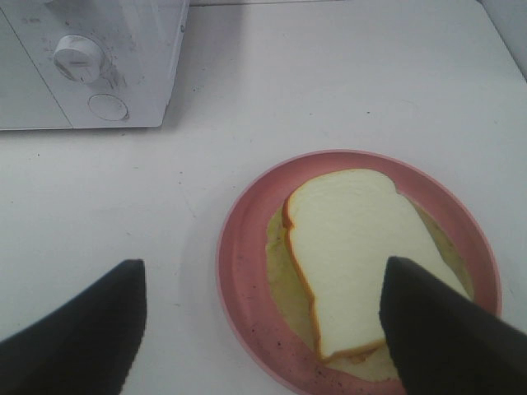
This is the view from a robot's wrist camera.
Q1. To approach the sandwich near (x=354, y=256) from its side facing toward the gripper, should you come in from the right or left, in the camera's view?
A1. Left

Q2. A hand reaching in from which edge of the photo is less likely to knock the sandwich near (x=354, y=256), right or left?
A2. Left

